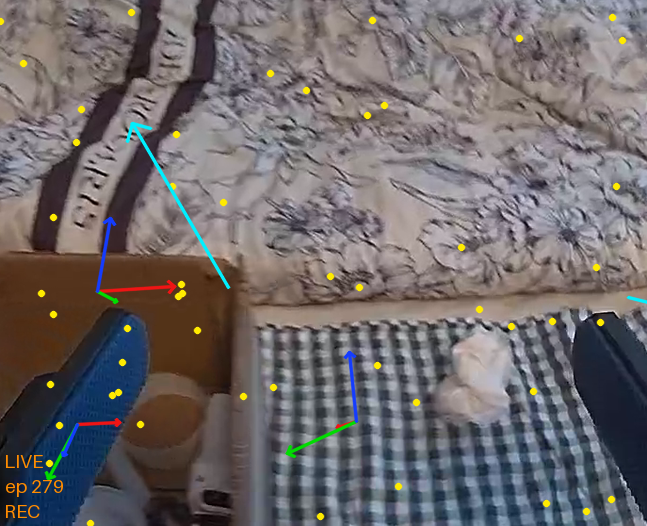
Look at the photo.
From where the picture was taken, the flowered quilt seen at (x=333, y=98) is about 740 mm away.
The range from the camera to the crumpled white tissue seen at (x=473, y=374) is 454 mm.
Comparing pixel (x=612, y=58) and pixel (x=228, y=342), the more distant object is pixel (x=612, y=58).
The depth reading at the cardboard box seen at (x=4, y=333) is 423 mm.
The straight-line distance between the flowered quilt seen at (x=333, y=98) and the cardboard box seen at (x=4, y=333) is 504 mm.
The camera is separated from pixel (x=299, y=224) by 568 mm.
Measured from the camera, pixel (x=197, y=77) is 733 mm away.
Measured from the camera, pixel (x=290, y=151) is 669 mm away.
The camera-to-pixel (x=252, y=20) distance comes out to 816 mm.
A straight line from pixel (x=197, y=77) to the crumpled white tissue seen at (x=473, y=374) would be 524 mm long.
